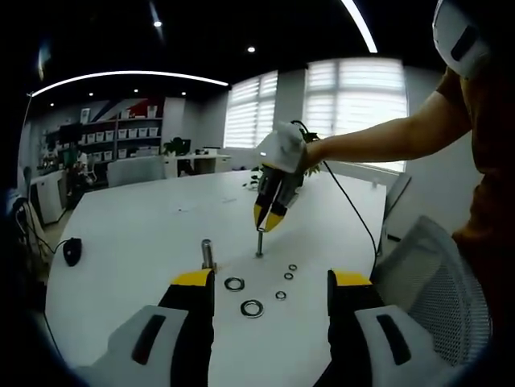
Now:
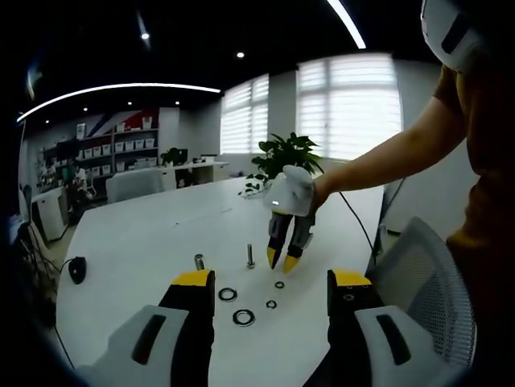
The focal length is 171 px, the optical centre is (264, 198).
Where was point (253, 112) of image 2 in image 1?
[259, 108]
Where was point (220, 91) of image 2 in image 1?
[228, 84]
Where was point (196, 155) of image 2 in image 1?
[199, 146]
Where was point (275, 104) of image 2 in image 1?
[282, 101]
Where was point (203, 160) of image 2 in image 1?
[206, 152]
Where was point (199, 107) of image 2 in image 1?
[205, 99]
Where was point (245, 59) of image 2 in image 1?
[255, 54]
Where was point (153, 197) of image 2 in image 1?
[155, 183]
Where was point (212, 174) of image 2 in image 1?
[214, 167]
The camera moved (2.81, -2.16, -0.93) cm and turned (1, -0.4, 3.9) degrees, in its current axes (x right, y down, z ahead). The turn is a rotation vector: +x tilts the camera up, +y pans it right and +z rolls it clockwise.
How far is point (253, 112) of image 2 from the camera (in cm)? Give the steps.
In image 1: (259, 108)
Lens distortion: too large to triangulate
Depth by eye ≈ 342.9 cm
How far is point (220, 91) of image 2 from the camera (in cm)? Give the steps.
In image 1: (228, 84)
Lens distortion: too large to triangulate
Depth by eye ≈ 397.6 cm
